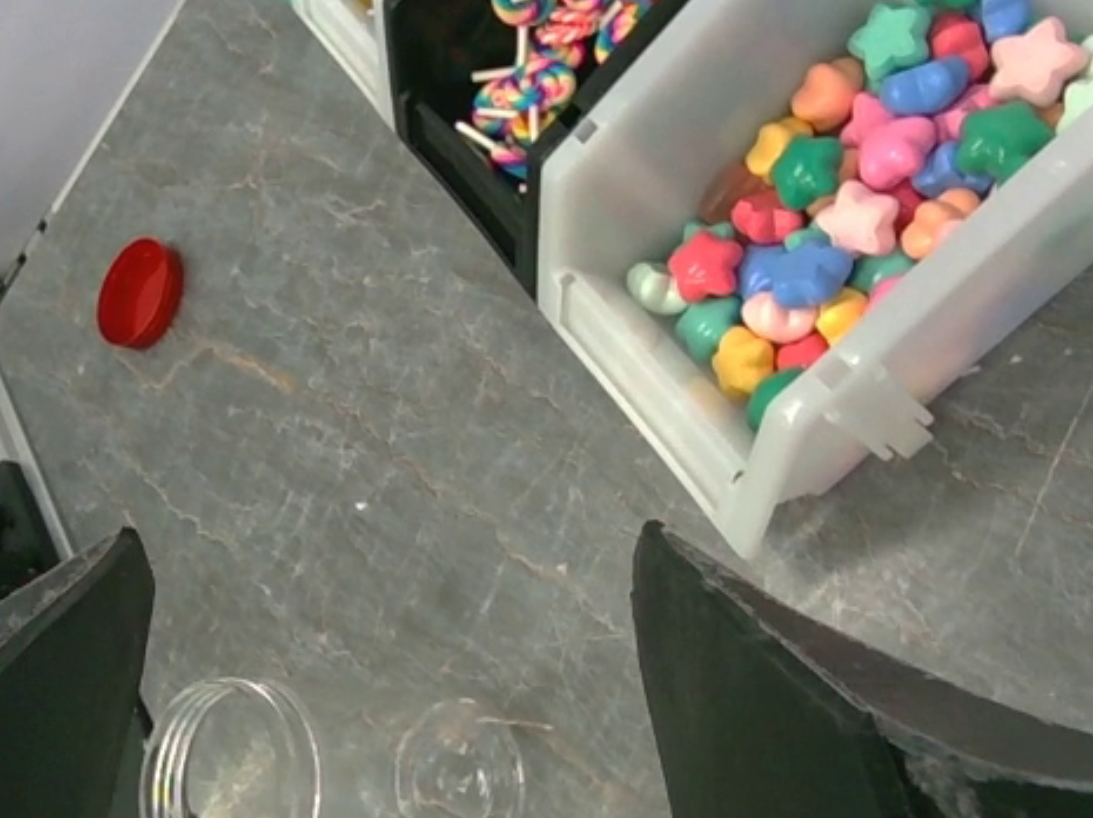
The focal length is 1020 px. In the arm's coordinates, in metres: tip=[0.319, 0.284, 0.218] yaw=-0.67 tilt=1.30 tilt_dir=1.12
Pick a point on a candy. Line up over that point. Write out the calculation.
Candy: pixel (927, 83)
Going straight down, the gripper lands at: (826, 676)
Offset right in the picture ≈ 0.063 m
Offset up in the picture ≈ 0.159 m
Picture right, in the arm's axes = (cos(yaw), sin(yaw)) = (cos(-0.67), sin(-0.67)) = (0.784, -0.621)
Picture up, in the arm's axes = (-sin(yaw), cos(yaw)) = (0.621, 0.784)
Move = offset right · picture right + offset up · picture up = 0.063 · (0.784, -0.621) + 0.159 · (0.621, 0.784) = (0.148, 0.086) m
Target = tip + move = (0.319, 0.284) + (0.148, 0.086) = (0.467, 0.370) m
Distance to move = √(0.148² + 0.086²) = 0.171 m
Lined up to begin with (within 0.02 m)? 0.171 ≥ 0.02, so no
